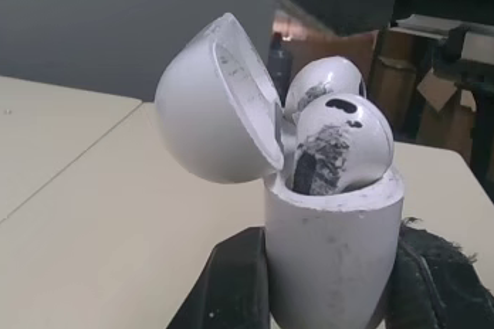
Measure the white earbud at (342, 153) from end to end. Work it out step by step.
Actual span ≈ 1.4 cm
Edges: (342, 94), (342, 192)
Span in the image = 192 − 94 = 98 px
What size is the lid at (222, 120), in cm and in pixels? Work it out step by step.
Actual span ≈ 2.0 cm
Edges: (187, 44), (250, 180)
Span in the image = √((250 − 187)² + (180 − 44)²) = 150 px
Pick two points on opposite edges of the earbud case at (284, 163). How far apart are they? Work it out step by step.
Actual span ≈ 4.8 cm
Edges: (202, 31), (380, 315)
Span in the image = √((380 − 202)² + (315 − 31)²) = 335 px
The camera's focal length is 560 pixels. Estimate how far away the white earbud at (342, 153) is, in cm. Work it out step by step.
Distance = focal length × actual span ÷ span in the image = 560 × 1.4 ÷ 98 = 8.0 cm
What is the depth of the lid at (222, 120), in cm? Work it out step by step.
Distance = focal length × actual span ÷ span in the image = 560 × 2.0 ÷ 150 = 7.5 cm
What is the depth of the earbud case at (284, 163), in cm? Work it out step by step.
Distance = focal length × actual span ÷ span in the image = 560 × 4.8 ÷ 335 = 8.0 cm
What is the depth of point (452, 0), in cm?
15.6
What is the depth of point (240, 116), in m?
0.072
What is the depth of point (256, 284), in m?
0.074
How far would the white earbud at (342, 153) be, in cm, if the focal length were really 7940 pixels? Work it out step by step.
Distance = focal length × actual span ÷ span in the image = 7940 × 1.4 ÷ 98 = 113.4 cm
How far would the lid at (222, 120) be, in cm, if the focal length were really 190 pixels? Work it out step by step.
Distance = focal length × actual span ÷ span in the image = 190 × 2.0 ÷ 150 = 2.5 cm
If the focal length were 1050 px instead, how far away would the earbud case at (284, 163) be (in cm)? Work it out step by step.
Distance = focal length × actual span ÷ span in the image = 1050 × 4.8 ÷ 335 = 15.0 cm
